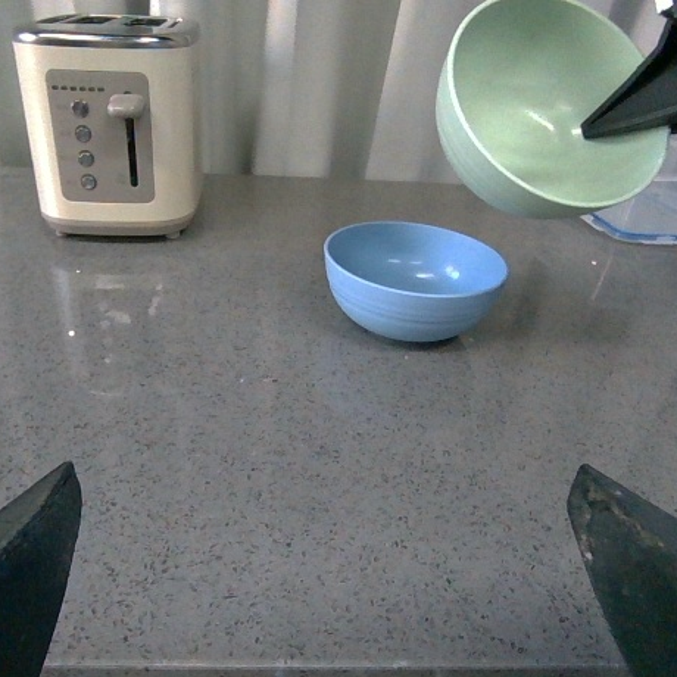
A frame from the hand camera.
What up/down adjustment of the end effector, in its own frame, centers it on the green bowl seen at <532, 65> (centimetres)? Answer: Up 4.7 centimetres.
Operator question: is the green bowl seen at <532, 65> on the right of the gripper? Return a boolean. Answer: True
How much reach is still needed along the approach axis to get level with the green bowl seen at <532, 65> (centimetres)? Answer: About 35.5 centimetres.
